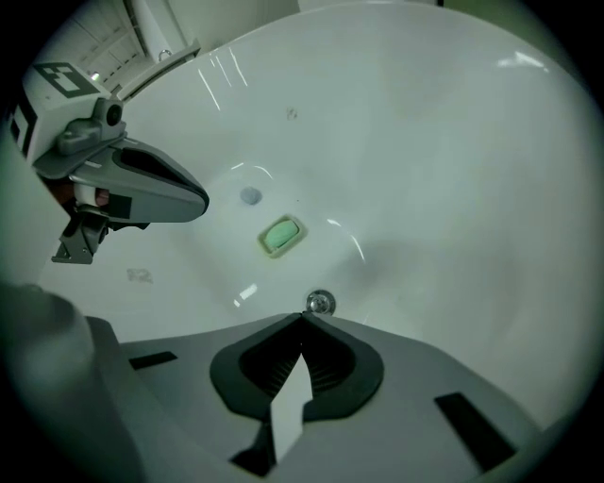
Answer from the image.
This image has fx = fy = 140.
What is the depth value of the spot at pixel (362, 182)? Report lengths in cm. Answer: Depth: 26.8 cm.
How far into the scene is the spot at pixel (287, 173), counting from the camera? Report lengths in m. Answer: Roughly 0.438 m from the viewpoint.
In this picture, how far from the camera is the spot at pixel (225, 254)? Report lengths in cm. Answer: Looks like 44.5 cm.
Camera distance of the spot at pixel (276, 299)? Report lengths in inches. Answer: I'd say 14.9 in.
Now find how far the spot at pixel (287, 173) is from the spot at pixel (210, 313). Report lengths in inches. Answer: Roughly 20.3 in.
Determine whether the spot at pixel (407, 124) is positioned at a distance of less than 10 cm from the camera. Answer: no
